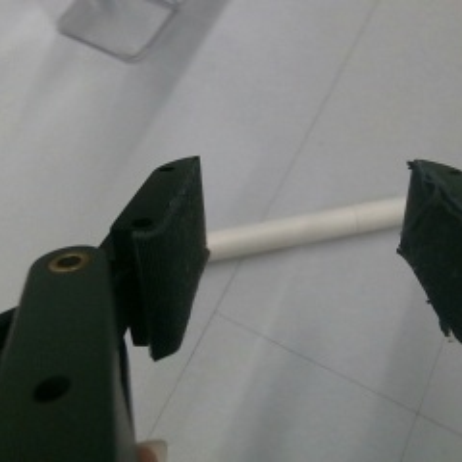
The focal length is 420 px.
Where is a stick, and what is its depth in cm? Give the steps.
Pixel: (303, 230)
Edges: (304, 213), (309, 244)
Span in pixels = √((309 - 304)² + (244 - 213)²) = 31 px
True span ≈ 1.4 cm
Depth = focal length × true span / span in pixels = 420 × 1.4 / 31 = 19.0 cm
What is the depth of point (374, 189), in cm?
19.3
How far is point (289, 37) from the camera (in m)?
0.222
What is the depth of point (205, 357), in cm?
17.5
